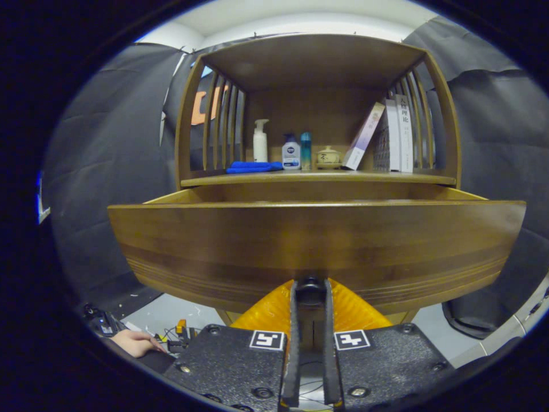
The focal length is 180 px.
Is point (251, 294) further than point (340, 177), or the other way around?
point (340, 177)

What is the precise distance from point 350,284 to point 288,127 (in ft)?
1.993

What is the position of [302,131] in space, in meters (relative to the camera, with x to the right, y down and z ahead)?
(0.087, -0.298, 0.587)

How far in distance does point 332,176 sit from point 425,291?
0.230 meters

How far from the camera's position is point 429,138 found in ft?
0.894

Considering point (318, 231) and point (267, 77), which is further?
point (267, 77)

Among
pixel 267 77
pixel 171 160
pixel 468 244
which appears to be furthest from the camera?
pixel 171 160

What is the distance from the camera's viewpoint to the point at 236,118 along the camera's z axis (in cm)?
60.5

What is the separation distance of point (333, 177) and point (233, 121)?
1.444 feet

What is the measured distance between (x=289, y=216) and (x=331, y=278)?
71mm

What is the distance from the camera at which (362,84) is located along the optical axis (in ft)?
1.468

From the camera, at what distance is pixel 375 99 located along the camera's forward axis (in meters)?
0.479

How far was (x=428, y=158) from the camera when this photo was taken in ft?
0.948

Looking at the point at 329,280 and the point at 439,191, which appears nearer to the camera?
the point at 329,280

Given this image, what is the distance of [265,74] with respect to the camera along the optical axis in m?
0.441

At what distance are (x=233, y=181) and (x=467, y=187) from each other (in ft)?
3.190

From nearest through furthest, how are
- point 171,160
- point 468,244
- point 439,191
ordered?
point 468,244
point 439,191
point 171,160

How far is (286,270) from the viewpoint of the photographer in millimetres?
146

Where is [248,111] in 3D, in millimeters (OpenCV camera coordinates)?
(-120, -411, 615)

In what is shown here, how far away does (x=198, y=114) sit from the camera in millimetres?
955

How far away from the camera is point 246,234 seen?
14.6 centimetres

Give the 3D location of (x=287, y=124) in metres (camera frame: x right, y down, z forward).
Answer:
(0.034, -0.330, 0.594)

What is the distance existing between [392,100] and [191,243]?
1.876ft
